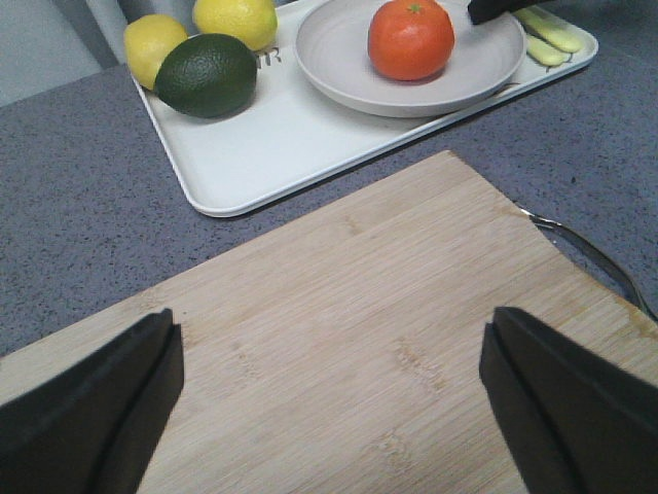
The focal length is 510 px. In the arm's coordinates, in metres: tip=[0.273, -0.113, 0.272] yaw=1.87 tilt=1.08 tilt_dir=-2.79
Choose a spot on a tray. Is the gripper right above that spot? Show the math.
Tray: pixel (295, 138)
Spot straight below the gripper: below the image
Offset right in the image ≈ -0.038 m
Offset up in the image ≈ 0.273 m
Image right, in the arm's axes = (cos(yaw), sin(yaw)) = (cos(1.87), sin(1.87)) = (-0.295, 0.956)
Image up, in the arm's axes = (-sin(yaw), cos(yaw)) = (-0.956, -0.295)
Move = offset right × image right + offset up × image up = -0.038 × (-0.295, 0.956) + 0.273 × (-0.956, -0.295) = (-0.250, -0.117) m
Target = tip + move = (0.273, -0.113) + (-0.250, -0.117) = (0.023, -0.230) m
Distance to move = √((-0.250)² + (-0.117)²) = 0.276 m
Lined up (within 0.02 m)? 0.276 ≥ 0.02, so no
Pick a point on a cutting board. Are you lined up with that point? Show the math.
Cutting board: pixel (332, 331)
Spot straight below the gripper: below the image
Offset right in the image ≈ -0.005 m
Offset up in the image ≈ 0.088 m
Image right, in the arm's axes = (cos(yaw), sin(yaw)) = (cos(1.87), sin(1.87)) = (-0.295, 0.956)
Image up, in the arm's axes = (-sin(yaw), cos(yaw)) = (-0.956, -0.295)
Move = offset right × image right + offset up × image up = -0.005 × (-0.295, 0.956) + 0.088 × (-0.956, -0.295) = (-0.083, -0.031) m
Target = tip + move = (0.273, -0.113) + (-0.083, -0.031) = (0.190, -0.144) m
Distance to move = √((-0.083)² + (-0.031)²) = 0.089 m
Lined up (within 0.02 m)? 0.089 ≥ 0.02, so no
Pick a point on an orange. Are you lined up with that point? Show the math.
Orange: pixel (409, 33)
Spot straight below the gripper: below the image
Offset right in the image ≈ 0.054 m
Offset up in the image ≈ 0.325 m
Image right, in the arm's axes = (cos(yaw), sin(yaw)) = (cos(1.87), sin(1.87)) = (-0.295, 0.956)
Image up, in the arm's axes = (-sin(yaw), cos(yaw)) = (-0.956, -0.295)
Move = offset right × image right + offset up × image up = 0.054 × (-0.295, 0.956) + 0.325 × (-0.956, -0.295) = (-0.327, -0.044) m
Target = tip + move = (0.273, -0.113) + (-0.327, -0.044) = (-0.054, -0.157) m
Distance to move = √((-0.327)² + (-0.044)²) = 0.330 m
Lined up (within 0.02 m)? 0.330 ≥ 0.02, so no
